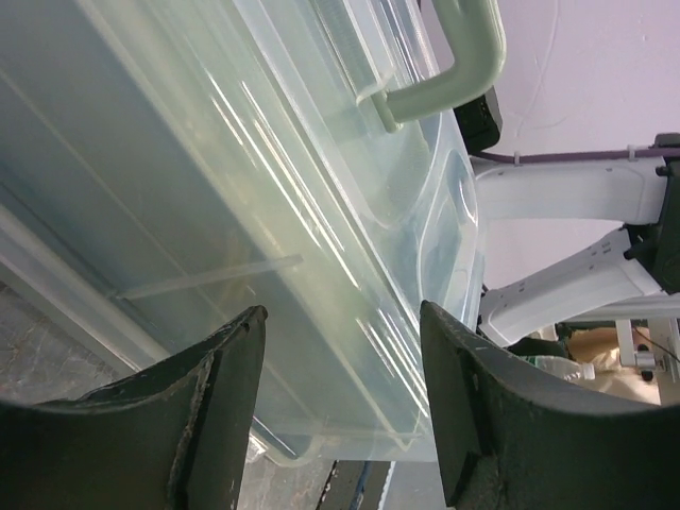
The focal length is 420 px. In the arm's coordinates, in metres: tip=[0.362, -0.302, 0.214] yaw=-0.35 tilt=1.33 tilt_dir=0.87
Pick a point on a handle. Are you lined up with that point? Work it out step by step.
Handle: pixel (471, 21)
Where the gripper would land if lowered straight down: (79, 338)
Gap right in the picture ≈ 0.014 m
Gap up in the picture ≈ 0.110 m
Picture right, in the arm's axes = (cos(yaw), sin(yaw)) = (cos(-0.35), sin(-0.35)) = (0.939, -0.343)
Picture up, in the arm's axes = (-sin(yaw), cos(yaw)) = (0.343, 0.939)
Move = gap right * picture right + gap up * picture up = 0.014 * (0.939, -0.343) + 0.110 * (0.343, 0.939) = (0.051, 0.098) m
Target = tip + move = (0.362, -0.302) + (0.051, 0.098) = (0.413, -0.204) m
Length of the move = sqrt(0.051^2 + 0.098^2) = 0.110 m
Lined up (within 0.02 m)? 0.110 >= 0.02, so no
